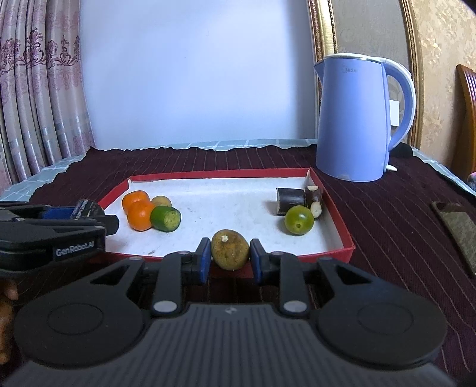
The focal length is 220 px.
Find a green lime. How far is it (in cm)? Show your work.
Pixel: (298, 219)
Edge pixels: (287, 229), (310, 211)
Size in pixels = √((310 − 287)² + (229 − 211)²) = 29 px
Actual size ≈ 3.3 cm
Depth = focal length × actual size ÷ size in pixels = 220 × 3.3 ÷ 29 = 25.0 cm
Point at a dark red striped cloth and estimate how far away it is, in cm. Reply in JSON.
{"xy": [404, 245], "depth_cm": 19.6}
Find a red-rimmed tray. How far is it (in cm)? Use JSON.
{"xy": [214, 200], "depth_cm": 33.5}
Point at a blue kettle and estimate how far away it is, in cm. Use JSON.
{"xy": [356, 141], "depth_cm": 33.8}
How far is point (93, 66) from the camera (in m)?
0.92
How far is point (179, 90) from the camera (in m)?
0.88
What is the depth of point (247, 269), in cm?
19.0
